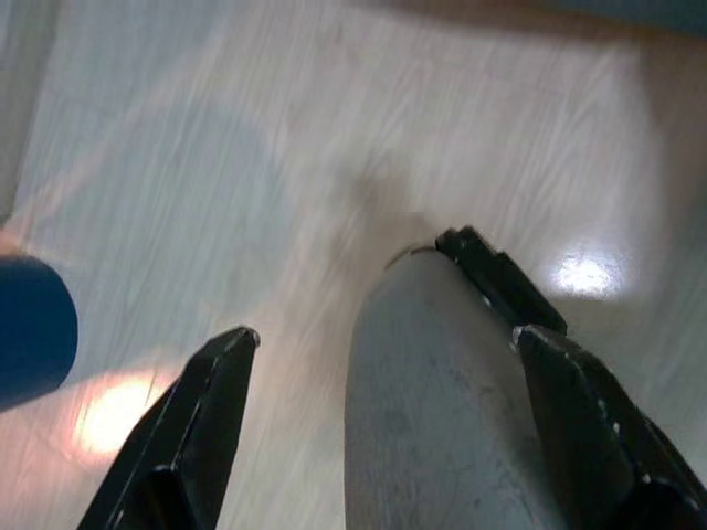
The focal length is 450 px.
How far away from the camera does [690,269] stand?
1.372 feet

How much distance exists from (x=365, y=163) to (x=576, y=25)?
9.48 inches

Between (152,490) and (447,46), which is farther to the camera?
(447,46)

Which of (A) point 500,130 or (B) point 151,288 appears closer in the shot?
(A) point 500,130

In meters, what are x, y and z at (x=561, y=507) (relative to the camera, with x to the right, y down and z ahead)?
(0.037, 0.044, 0.081)

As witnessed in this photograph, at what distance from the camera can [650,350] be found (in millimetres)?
431

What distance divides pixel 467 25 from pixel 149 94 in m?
0.383

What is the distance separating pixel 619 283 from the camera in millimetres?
432

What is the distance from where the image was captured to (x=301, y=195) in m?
0.512

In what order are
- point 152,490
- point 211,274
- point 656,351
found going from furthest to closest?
point 211,274 → point 656,351 → point 152,490

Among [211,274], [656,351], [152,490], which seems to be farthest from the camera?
[211,274]

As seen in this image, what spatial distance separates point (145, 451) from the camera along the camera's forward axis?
0.223 ft

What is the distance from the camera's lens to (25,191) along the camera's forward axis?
62.1 cm

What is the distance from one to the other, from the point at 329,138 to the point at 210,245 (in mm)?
194

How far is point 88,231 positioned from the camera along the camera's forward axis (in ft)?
1.959

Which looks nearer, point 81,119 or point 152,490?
point 152,490

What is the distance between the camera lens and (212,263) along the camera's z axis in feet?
1.799

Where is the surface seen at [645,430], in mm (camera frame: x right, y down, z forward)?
(46, 27, 72)

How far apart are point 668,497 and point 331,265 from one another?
1.478ft

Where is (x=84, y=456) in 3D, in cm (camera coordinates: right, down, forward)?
(-38.3, 27.2, 63.0)

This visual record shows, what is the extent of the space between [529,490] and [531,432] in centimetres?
1.9

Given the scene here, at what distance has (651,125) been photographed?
1.374ft

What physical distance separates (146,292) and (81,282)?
0.107m
